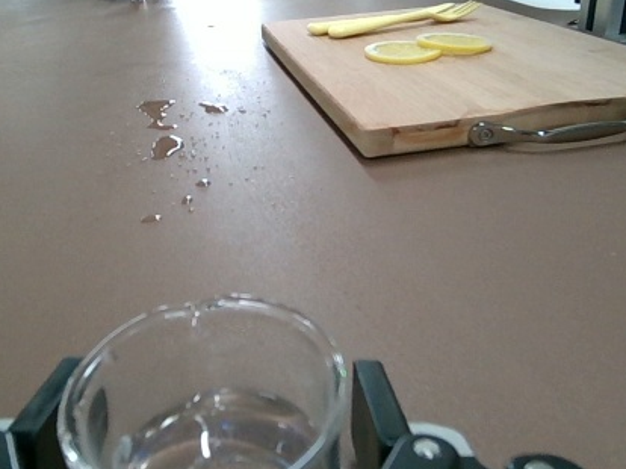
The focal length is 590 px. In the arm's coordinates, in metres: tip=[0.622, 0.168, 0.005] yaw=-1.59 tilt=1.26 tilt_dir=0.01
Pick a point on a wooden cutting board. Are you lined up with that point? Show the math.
Wooden cutting board: pixel (549, 76)
Where the gripper would land if lowered vertically: (231, 414)
Error right in the picture ≈ 0.199 m
Error up in the picture ≈ 0.245 m
Picture right, in the arm's axes = (cos(yaw), sin(yaw)) = (cos(-1.59), sin(-1.59)) = (-0.019, -1.000)
Picture up, in the arm's axes = (-sin(yaw), cos(yaw)) = (1.000, -0.019)
Move = error right * picture right + error up * picture up = 0.199 * (-0.019, -1.000) + 0.245 * (1.000, -0.019) = (0.241, -0.204) m
Goal = tip + move = (0.622, 0.168) + (0.241, -0.204) = (0.863, -0.036) m
Length of the move = sqrt(0.241^2 + (-0.204)^2) = 0.316 m
Lined up (within 0.02 m)? 0.316 >= 0.02, so no
